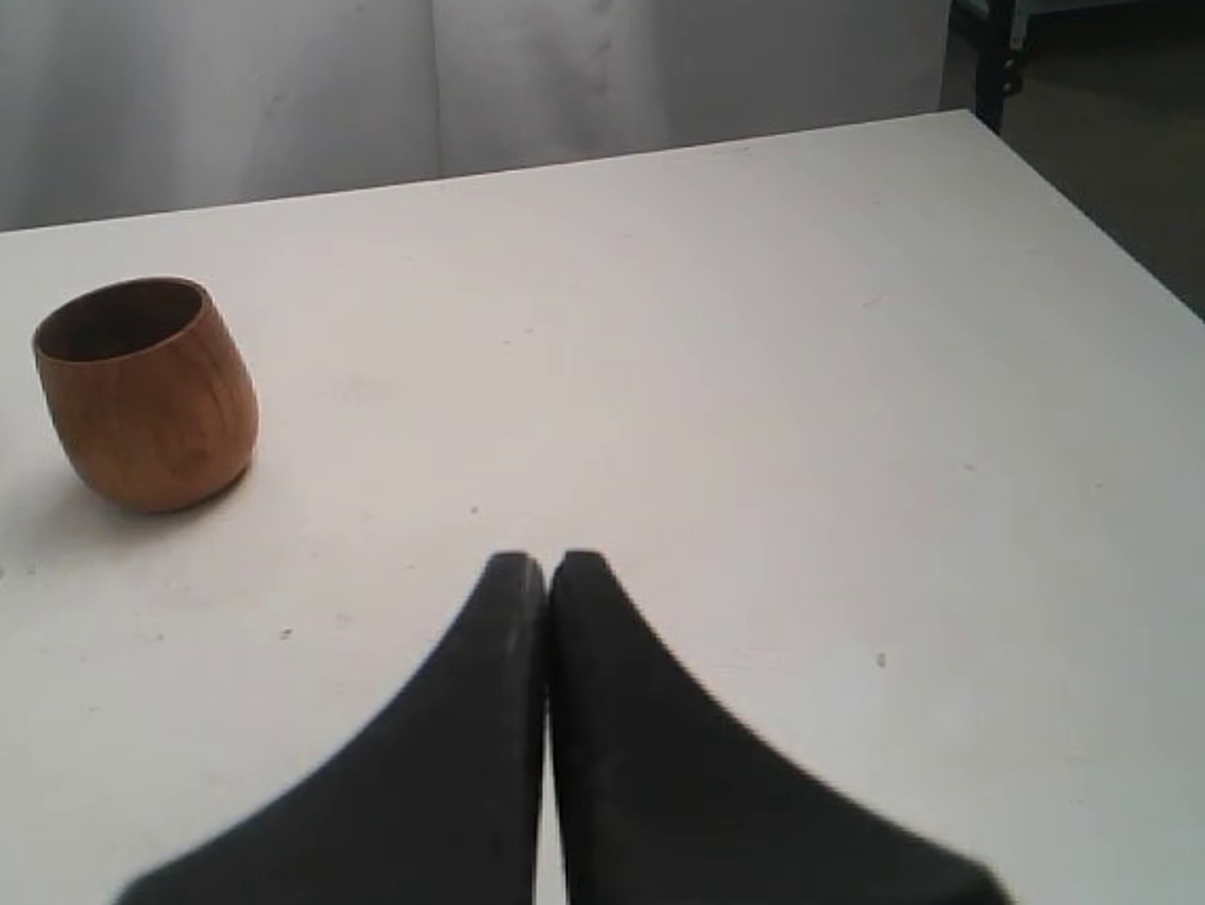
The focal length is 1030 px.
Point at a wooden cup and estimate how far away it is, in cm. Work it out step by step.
Pixel: (146, 392)
Endpoints: (106, 288), (194, 506)
Span in pixels = √((194 − 106)² + (506 − 288)²) = 235 px
True span ≈ 9.7 cm
Distance from the camera = focal length × true span ÷ span in pixels = 1030 × 9.7 ÷ 235 = 42.5 cm
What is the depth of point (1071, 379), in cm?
43.5
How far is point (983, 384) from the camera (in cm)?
43.9
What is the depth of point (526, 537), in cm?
38.9
